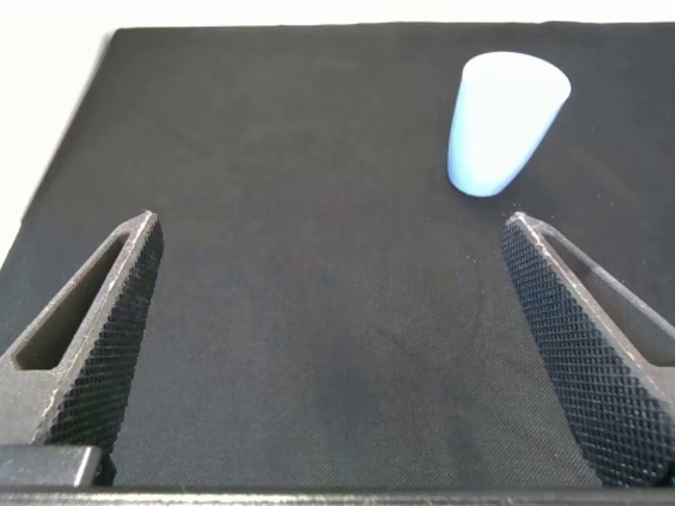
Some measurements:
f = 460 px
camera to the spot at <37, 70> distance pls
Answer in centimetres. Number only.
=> 42.5
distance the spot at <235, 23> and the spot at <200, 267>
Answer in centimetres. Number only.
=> 41.9
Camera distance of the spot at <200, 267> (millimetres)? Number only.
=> 365
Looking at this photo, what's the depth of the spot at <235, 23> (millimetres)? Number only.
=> 618
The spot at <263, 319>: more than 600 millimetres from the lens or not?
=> Nope
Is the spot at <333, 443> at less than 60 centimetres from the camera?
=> Yep
